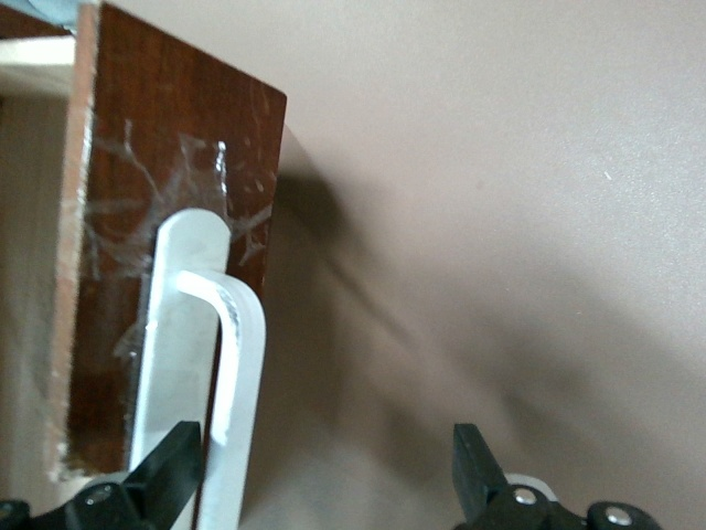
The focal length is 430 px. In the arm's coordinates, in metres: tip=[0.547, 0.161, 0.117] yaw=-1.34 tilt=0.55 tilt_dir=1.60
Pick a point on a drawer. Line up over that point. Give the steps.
Drawer: at (166, 221)
Spot straight below the gripper: (439, 340)
Gap right in the image: about -0.051 m
Gap up in the image: about 0.072 m
Image right, in the arm's axes = (cos(yaw), sin(yaw)) = (cos(-1.34), sin(-1.34)) = (0.229, -0.973)
Image up, in the arm's axes = (-sin(yaw), cos(yaw)) = (0.973, 0.229)
Move = gap right * image right + gap up * image up = -0.051 * (0.229, -0.973) + 0.072 * (0.973, 0.229) = (0.058, 0.066) m
Target = tip + move = (0.547, 0.161) + (0.058, 0.066) = (0.605, 0.227) m
Length of the move = sqrt(0.058^2 + 0.066^2) = 0.088 m
Lined up to begin with (within 0.02 m)? 0.088 >= 0.02, so no
